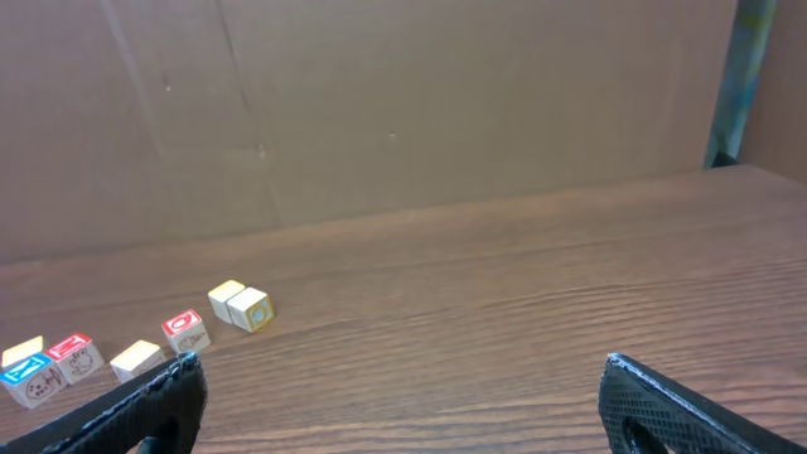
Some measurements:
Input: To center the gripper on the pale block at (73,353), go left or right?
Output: Relative to the end effector, the pale block at (73,353) falls on the left.
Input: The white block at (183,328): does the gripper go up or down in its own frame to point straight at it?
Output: To aim directly at the white block at (183,328), the end effector must shift, in its own frame, down.
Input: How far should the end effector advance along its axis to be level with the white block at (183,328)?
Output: Moving straight along its axis, the tool tip reaches the level of the white block at (183,328) after 23.6 centimetres.
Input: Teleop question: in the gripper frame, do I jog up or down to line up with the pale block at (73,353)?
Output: For pointing at the pale block at (73,353), the required vertical shift in the tool frame is down.
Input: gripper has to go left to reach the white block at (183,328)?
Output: Yep.
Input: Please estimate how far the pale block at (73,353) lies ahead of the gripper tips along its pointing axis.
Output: The fingertips would come level with the pale block at (73,353) after a forward move of 21.7 centimetres.
